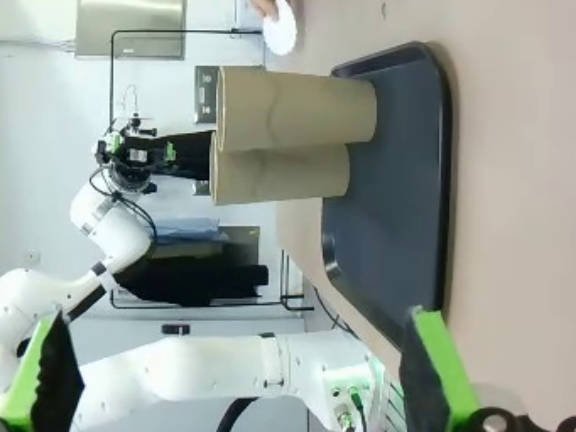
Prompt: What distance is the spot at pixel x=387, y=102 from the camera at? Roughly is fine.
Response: 23 inches, roughly.

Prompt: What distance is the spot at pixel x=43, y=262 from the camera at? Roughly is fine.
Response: 161 inches, roughly.

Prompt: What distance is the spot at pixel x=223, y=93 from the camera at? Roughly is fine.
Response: 23 inches, roughly.

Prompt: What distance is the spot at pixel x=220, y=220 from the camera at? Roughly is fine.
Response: 168 inches, roughly.

